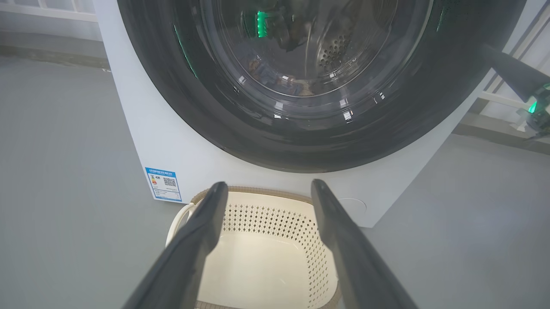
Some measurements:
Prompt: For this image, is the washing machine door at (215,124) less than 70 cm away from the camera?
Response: yep

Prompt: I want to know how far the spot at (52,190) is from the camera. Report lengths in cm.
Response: roughly 49.5 cm

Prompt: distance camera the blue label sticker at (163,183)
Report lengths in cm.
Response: roughly 47.5 cm

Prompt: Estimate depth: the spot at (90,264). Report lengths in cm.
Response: roughly 39.4 cm

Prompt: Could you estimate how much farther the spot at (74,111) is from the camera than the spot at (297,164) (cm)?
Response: roughly 33.4 cm

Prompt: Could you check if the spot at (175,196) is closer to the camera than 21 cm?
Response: nope

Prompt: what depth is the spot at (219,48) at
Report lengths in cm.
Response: roughly 30.2 cm

